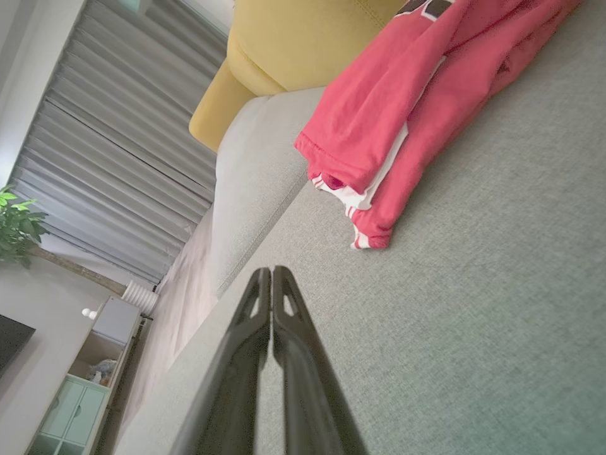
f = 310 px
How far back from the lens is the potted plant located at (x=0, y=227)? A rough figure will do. 243 cm
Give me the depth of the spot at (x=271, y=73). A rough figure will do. 140 cm
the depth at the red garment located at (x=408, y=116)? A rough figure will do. 24 cm
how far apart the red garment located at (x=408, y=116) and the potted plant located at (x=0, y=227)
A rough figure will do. 351 cm
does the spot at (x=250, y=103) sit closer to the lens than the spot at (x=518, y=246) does no
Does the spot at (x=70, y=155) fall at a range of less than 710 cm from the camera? yes
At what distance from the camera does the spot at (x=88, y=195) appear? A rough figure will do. 335 cm
